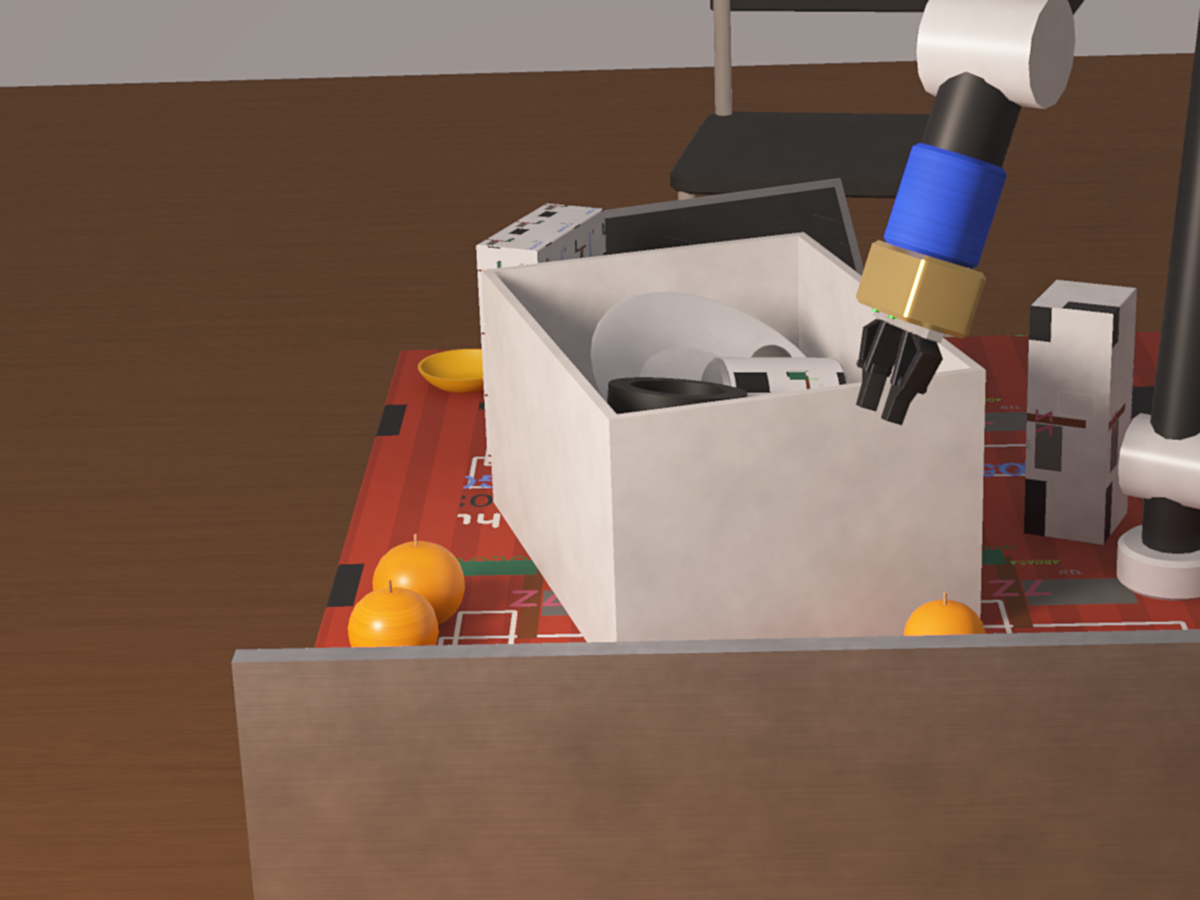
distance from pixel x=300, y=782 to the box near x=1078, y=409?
0.77m

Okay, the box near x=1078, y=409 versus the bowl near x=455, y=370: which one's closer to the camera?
The box

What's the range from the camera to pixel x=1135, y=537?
2.12m

